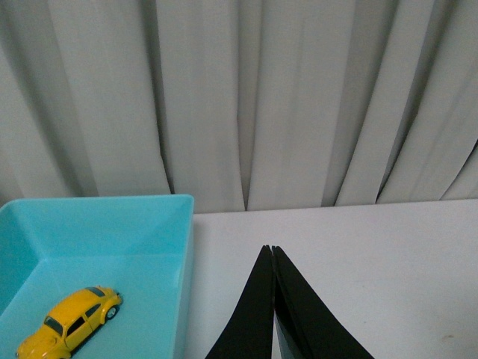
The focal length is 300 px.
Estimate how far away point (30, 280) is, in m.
0.406
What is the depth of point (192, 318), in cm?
35.8
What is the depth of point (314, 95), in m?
0.413
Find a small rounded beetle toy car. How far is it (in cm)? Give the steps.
Position in the image: (71, 321)
Endpoints: (52, 309), (84, 342)
Apparent span = sqrt((84 - 52)^2 + (342 - 309)^2) = 46 px
Physical span: about 4.9 cm
Depth = focal length * physical span / apparent span = 300 * 4.9 / 46 = 32.0 cm
